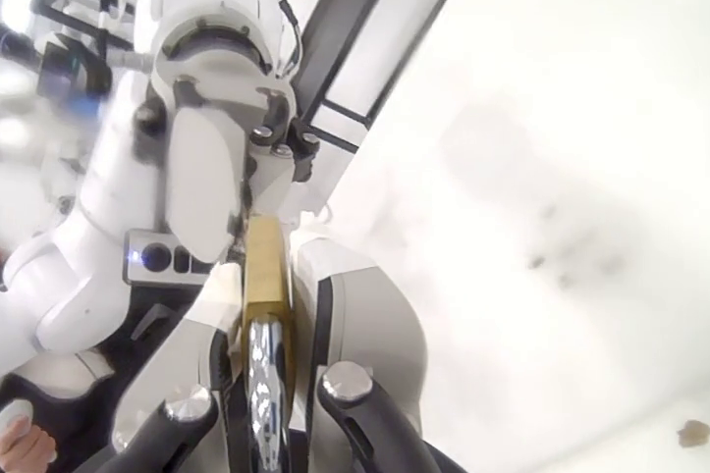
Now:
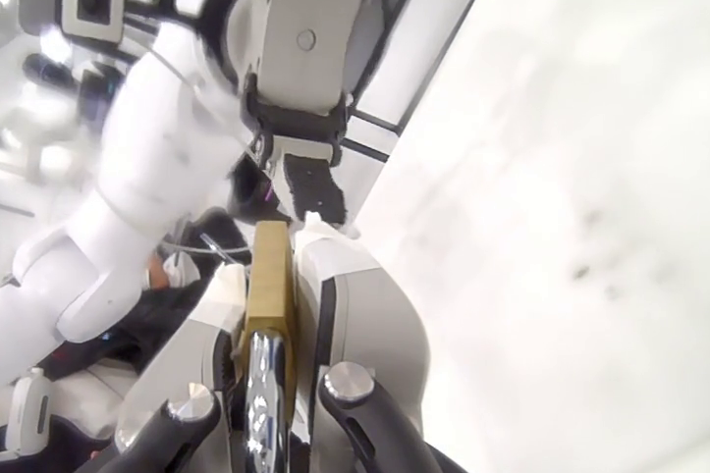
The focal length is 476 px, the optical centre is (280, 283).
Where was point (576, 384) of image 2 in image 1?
[529, 366]
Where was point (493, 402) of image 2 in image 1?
[452, 384]
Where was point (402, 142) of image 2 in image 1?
[371, 135]
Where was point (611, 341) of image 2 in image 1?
[562, 326]
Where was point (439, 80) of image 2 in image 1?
[410, 74]
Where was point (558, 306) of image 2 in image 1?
[515, 294]
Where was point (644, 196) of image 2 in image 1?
[597, 193]
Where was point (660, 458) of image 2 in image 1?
[602, 434]
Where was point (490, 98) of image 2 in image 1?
[459, 94]
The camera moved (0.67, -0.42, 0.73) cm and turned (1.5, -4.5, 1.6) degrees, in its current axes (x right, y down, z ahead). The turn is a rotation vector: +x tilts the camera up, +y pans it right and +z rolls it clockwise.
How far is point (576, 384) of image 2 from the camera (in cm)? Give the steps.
Same point in image 1: (529, 366)
Lens distortion: too large to triangulate
Estimated depth ≈ 26.4 cm
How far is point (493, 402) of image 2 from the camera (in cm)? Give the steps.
Same point in image 1: (452, 384)
Lens distortion: small
Corrected for the turn = (452, 384) rotated by (-1.5, 4.5, -1.6) degrees = (500, 395)
Parallax in x = 500 − 493 = 7 px, too small to triangulate
Estimated depth ≈ 31.7 cm
